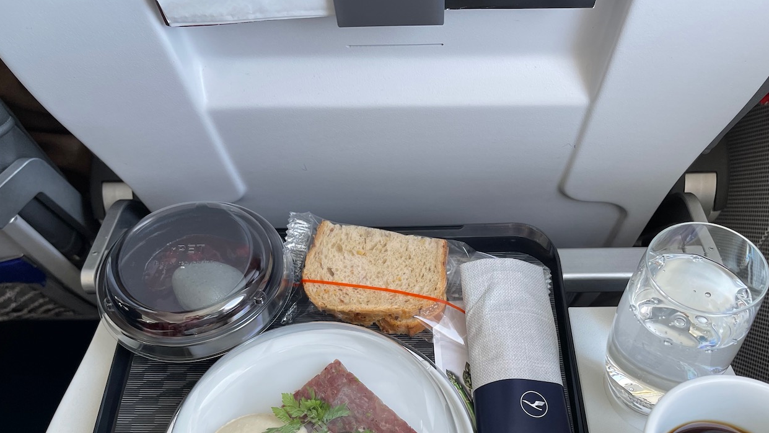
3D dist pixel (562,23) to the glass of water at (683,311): 0.148 m
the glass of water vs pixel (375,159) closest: the glass of water
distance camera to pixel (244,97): 0.400 m
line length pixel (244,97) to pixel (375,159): 0.080 m
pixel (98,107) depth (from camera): 0.402 m
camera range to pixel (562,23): 0.373 m
